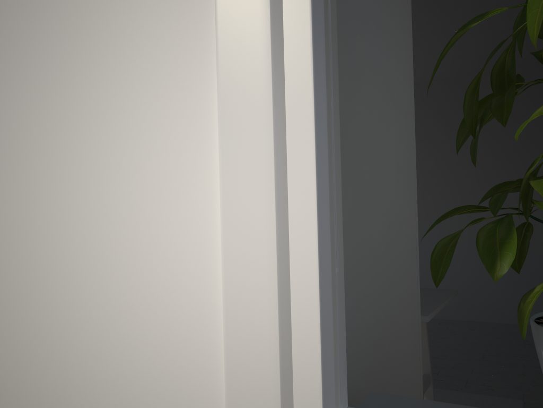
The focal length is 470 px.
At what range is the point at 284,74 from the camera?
11.1 inches

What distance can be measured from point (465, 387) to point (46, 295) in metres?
3.05

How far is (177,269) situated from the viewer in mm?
328

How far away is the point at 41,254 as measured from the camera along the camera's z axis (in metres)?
0.40

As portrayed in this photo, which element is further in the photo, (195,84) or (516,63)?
(516,63)

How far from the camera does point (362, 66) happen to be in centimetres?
66

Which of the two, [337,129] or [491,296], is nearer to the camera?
[337,129]

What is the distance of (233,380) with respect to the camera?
0.30 metres

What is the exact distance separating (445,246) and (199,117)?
227 mm

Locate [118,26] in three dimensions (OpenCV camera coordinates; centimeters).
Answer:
(-12, -15, 36)

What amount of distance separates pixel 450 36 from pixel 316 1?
4.17 m

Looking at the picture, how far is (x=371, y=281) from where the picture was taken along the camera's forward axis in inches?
26.3

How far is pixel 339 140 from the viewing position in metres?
0.29

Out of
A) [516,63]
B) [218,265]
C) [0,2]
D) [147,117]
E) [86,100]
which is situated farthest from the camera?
[516,63]

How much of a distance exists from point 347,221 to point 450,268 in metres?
4.78

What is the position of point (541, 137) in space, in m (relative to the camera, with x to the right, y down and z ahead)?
(2.63, -0.83, 4.58)

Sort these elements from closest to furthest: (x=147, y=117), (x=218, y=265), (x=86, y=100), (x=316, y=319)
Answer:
(x=316, y=319) < (x=218, y=265) < (x=147, y=117) < (x=86, y=100)

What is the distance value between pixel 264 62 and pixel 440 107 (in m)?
5.21

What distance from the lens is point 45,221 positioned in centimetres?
40

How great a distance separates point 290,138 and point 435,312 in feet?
6.19

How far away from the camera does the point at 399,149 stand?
32.7 inches

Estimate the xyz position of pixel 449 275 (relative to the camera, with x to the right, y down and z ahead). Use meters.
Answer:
(1.89, 0.57, 5.00)

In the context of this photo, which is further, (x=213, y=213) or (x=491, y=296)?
(x=491, y=296)
